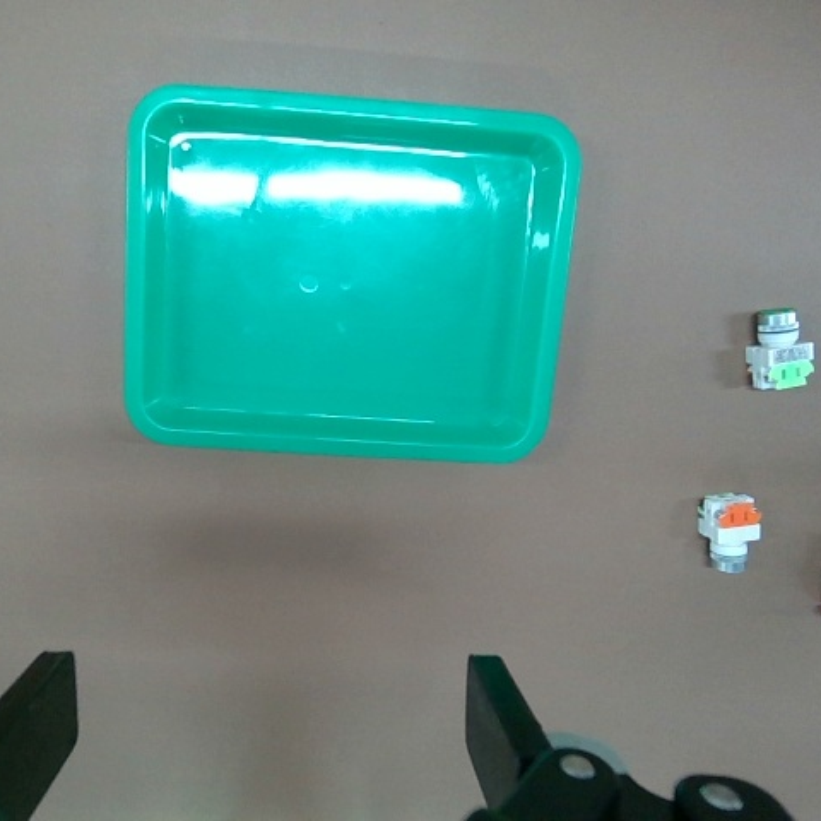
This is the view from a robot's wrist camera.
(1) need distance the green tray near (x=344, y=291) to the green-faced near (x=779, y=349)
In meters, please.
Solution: 0.349
